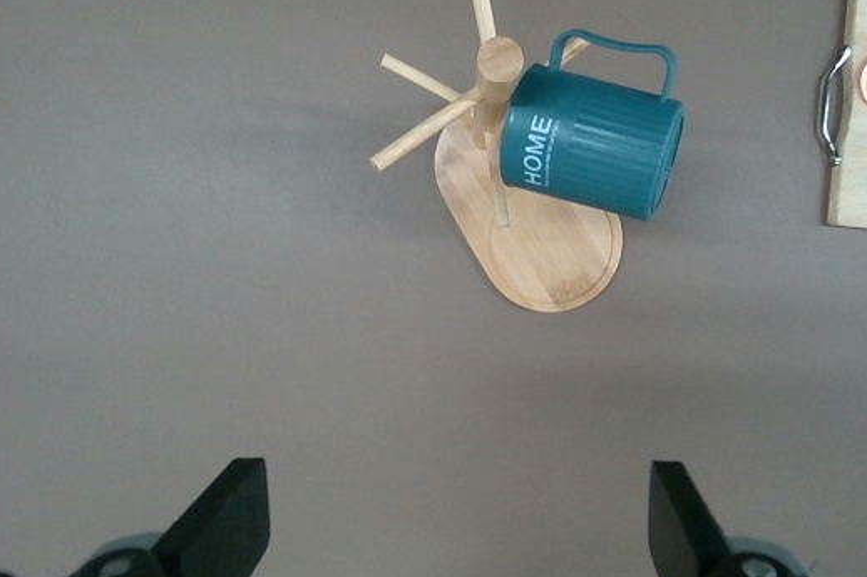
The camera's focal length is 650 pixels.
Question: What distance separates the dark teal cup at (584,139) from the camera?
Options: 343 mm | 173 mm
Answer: 343 mm

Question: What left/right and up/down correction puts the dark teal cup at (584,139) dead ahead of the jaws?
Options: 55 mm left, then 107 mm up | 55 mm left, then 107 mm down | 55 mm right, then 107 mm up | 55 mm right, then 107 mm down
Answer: 55 mm right, then 107 mm up

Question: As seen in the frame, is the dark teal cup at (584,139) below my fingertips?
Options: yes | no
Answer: no

